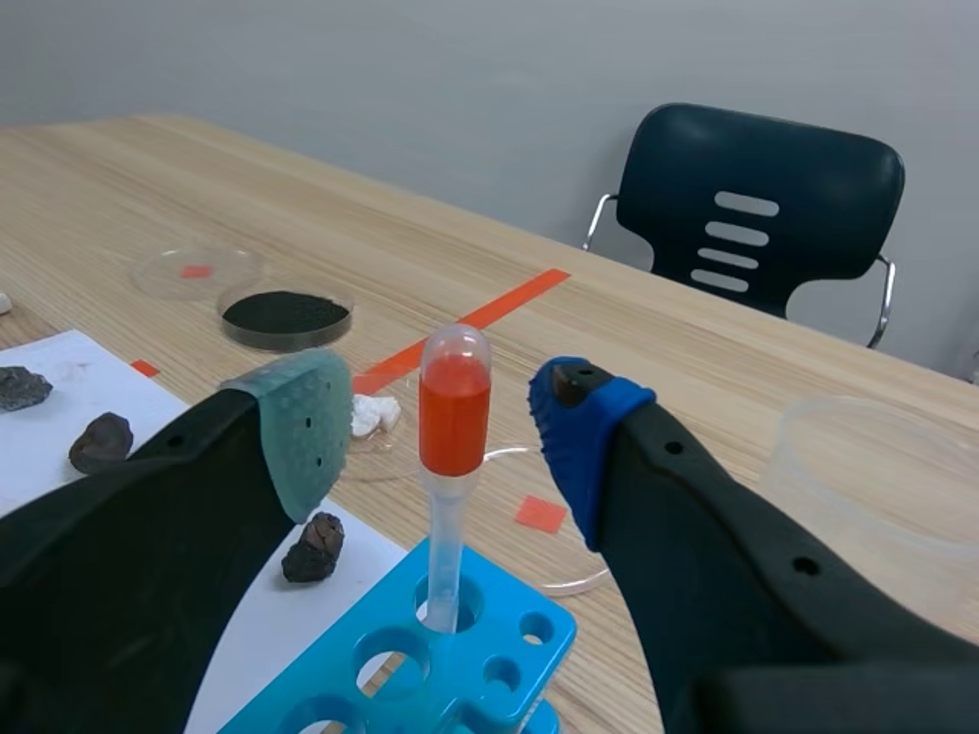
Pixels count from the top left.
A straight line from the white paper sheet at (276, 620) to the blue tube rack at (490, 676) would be five inches long.
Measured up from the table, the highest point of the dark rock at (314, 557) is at one inch.
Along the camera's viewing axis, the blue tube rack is six inches out.
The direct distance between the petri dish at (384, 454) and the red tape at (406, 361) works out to four inches.
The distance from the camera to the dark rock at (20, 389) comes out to twelve inches.
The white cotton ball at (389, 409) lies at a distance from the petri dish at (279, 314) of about six inches.
